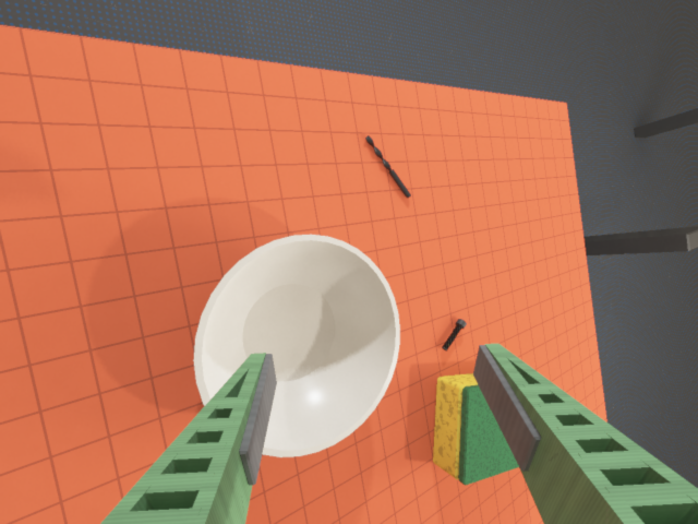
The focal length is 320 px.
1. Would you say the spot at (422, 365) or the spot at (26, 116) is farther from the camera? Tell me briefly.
the spot at (422, 365)
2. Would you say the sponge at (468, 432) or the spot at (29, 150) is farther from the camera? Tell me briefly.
the sponge at (468, 432)
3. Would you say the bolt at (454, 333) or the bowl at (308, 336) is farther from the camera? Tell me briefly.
the bolt
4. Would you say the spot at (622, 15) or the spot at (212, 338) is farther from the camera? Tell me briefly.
the spot at (622, 15)
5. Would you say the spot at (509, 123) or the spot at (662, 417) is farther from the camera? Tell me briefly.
the spot at (662, 417)
